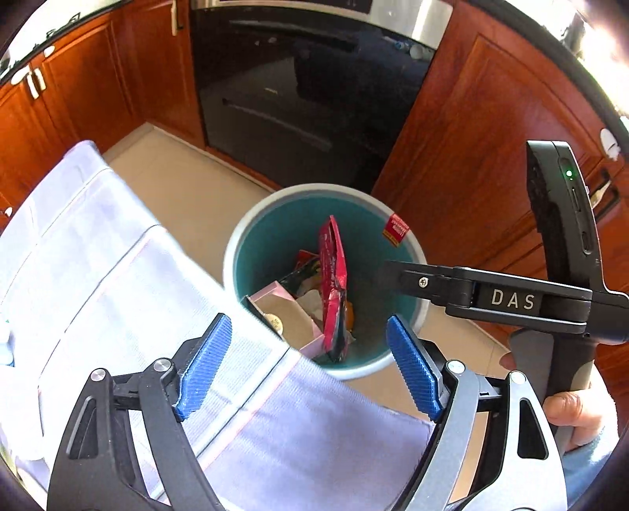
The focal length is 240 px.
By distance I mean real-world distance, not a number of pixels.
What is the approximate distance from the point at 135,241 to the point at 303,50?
42.4 centimetres

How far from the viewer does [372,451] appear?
11.7cm

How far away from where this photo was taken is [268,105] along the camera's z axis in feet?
1.59

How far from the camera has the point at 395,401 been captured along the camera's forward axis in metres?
0.57

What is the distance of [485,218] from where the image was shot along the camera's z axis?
382 mm

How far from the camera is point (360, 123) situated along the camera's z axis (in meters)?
0.40

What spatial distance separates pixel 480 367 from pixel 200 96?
1254 millimetres

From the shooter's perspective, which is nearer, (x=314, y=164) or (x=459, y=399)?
(x=459, y=399)

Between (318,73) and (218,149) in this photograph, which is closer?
(318,73)

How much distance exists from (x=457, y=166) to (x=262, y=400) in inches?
17.39

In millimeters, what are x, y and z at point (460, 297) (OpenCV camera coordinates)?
(88, 24, 117)

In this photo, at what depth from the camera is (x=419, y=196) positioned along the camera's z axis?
1.473 ft

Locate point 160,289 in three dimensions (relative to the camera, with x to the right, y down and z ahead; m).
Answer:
(-0.106, 0.025, 0.150)

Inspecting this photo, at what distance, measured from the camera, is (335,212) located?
32.4cm

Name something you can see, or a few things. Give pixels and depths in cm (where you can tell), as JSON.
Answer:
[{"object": "dark oven", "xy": [307, 98], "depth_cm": 41.9}, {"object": "red wrapper", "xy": [333, 283]}, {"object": "pink-and-white carton", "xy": [293, 315]}, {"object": "red tag", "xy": [395, 230], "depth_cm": 30.1}, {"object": "round bin", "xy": [244, 220]}, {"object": "pale striped cloth", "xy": [118, 275], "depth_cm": 14.8}]

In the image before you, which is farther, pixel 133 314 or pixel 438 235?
pixel 438 235

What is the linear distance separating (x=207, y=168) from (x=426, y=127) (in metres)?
0.76

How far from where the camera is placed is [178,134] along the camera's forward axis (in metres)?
0.79
